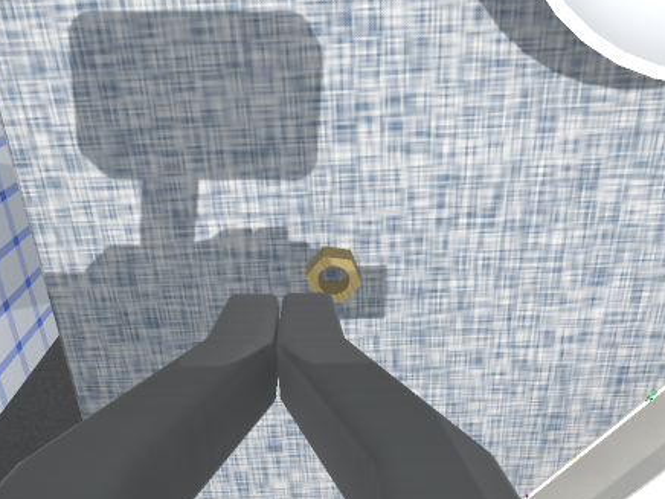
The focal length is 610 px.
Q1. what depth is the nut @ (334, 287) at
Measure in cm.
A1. 20.7

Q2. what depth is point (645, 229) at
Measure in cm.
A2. 20.3

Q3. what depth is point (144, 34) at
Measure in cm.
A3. 17.7

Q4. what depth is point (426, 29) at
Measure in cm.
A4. 17.7

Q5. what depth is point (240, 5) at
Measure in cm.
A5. 17.4

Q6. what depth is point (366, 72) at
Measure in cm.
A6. 18.2

